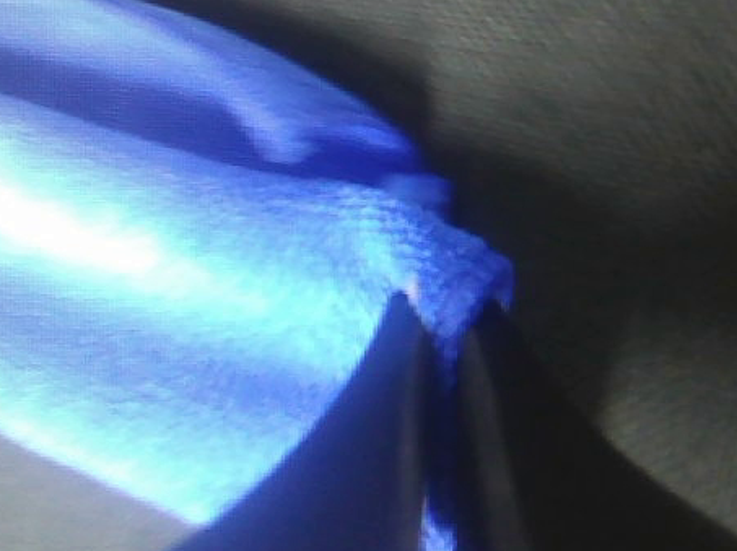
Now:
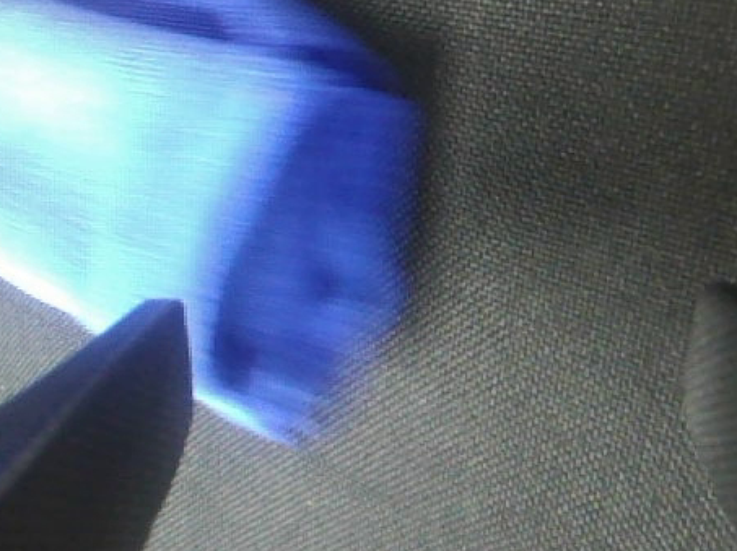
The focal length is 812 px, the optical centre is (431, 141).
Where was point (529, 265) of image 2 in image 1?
hidden
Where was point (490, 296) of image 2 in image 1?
hidden
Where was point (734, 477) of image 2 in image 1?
on the gripper
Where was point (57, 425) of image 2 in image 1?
on the gripper
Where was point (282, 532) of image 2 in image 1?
out of view
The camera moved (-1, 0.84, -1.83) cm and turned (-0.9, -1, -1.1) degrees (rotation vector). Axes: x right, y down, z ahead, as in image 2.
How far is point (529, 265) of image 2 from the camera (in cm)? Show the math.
Same point in image 1: hidden, so can't triangulate
Estimated depth ≈ 15.8 cm
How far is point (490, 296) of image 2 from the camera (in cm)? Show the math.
Same point in image 1: hidden, so can't triangulate
Estimated depth ≈ 16.4 cm
